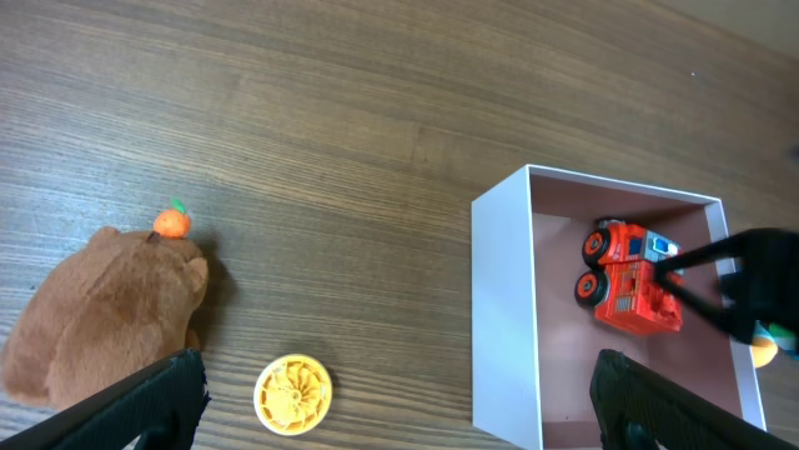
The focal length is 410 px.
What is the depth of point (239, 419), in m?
0.279
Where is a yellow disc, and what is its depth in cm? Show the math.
Location: (292, 395)
Edge pixels: (254, 395), (331, 395)
Apparent span = 331 - 254 = 77 px
Physical span ≈ 5.1 cm
Distance from the camera = focal length × physical span / apparent span = 410 × 5.1 / 77 = 27.2 cm
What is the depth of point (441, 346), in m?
0.332
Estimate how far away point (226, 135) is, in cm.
32.8
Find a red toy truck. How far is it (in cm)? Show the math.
Location: (617, 289)
Edge pixels: (623, 330), (643, 227)
Apparent span = √((643 - 623)² + (330 - 227)²) = 105 px
Physical span ≈ 9.3 cm
Distance from the camera = focal length × physical span / apparent span = 410 × 9.3 / 105 = 36.3 cm
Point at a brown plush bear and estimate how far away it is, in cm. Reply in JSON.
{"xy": [104, 320], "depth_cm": 20.2}
